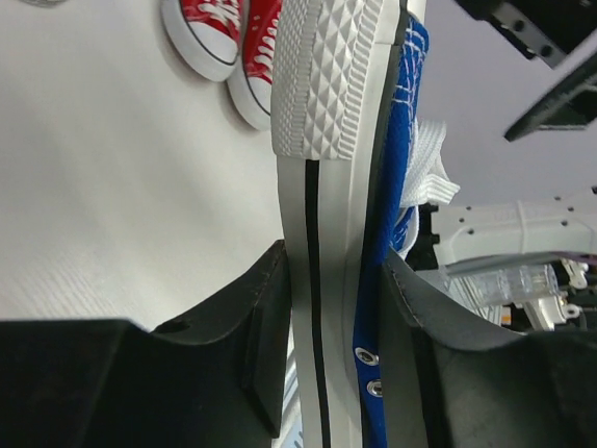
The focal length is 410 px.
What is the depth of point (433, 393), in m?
0.060
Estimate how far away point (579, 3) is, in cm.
20.0
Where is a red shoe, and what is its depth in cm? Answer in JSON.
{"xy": [203, 5], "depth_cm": 45.2}
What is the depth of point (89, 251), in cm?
32.8
